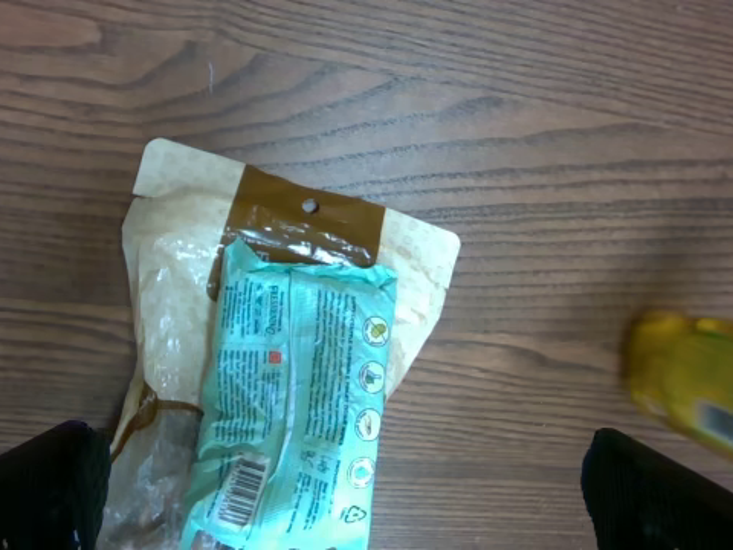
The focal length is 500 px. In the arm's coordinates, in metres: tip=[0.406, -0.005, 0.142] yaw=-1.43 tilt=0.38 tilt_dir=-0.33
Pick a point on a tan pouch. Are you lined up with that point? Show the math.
Tan pouch: at (307, 229)
Spot straight below the gripper: (289, 327)
Gap right in the image ~ 0.009 m
Gap up in the image ~ 0.038 m
Image right, in the arm's axes = (cos(yaw), sin(yaw)) = (cos(-1.43), sin(-1.43)) = (0.140, -0.990)
Image up, in the arm's axes = (-sin(yaw), cos(yaw)) = (0.990, 0.140)
Move = gap right * image right + gap up * image up = 0.009 * (0.140, -0.990) + 0.038 * (0.990, 0.140) = (0.039, -0.004) m
New position = tip + move = (0.406, -0.005) + (0.039, -0.004) = (0.445, -0.009) m
Length of the move = sqrt(0.039**2 + (-0.004)**2) = 0.039 m
Lined up (within 0.02 m)? 0.039 >= 0.02, so no
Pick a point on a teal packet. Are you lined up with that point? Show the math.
Teal packet: at (292, 396)
Spot straight below the gripper: (289, 327)
Gap right in the image ~ 0.000 m
Gap up in the image ~ -0.028 m
Image right, in the arm's axes = (cos(yaw), sin(yaw)) = (cos(-1.43), sin(-1.43)) = (0.140, -0.990)
Image up, in the arm's axes = (-sin(yaw), cos(yaw)) = (0.990, 0.140)
Move = gap right * image right + gap up * image up = 0.000 * (0.140, -0.990) + (-0.028) * (0.990, 0.140) = (-0.028, -0.004) m
New position = tip + move = (0.406, -0.005) + (-0.028, -0.004) = (0.378, -0.009) m
Length of the move = sqrt((-0.028)**2 + (-0.004)**2) = 0.028 m
Lined up (within 0.02 m)? 0.028 >= 0.02, so no
